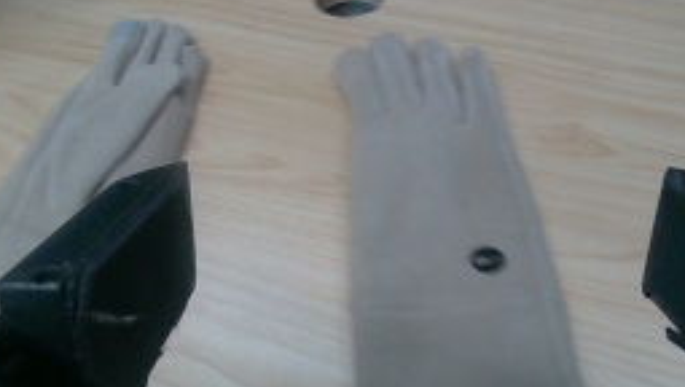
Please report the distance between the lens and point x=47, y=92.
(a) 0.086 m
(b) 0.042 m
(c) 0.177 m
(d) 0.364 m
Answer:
(d)
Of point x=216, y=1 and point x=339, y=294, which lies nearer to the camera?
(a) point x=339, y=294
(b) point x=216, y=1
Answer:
(a)
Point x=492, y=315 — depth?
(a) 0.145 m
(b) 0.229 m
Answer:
(b)
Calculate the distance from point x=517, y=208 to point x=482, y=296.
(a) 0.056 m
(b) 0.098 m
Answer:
(a)
